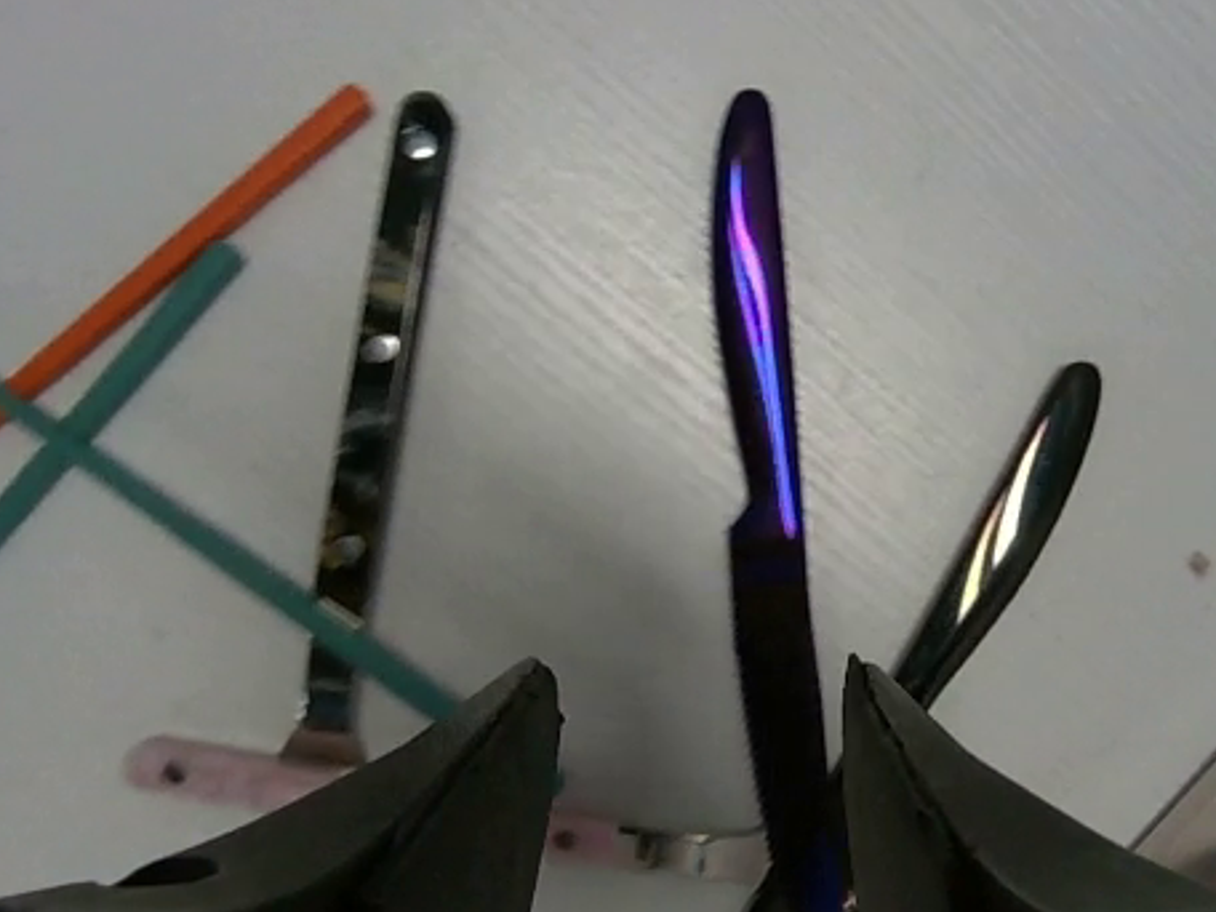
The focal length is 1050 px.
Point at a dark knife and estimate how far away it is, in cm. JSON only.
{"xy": [750, 281], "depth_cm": 24.5}
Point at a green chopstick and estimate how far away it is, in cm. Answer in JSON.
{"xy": [217, 268], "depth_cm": 23.2}
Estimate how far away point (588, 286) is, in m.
0.244
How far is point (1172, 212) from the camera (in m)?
0.254
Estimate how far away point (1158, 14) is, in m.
0.248
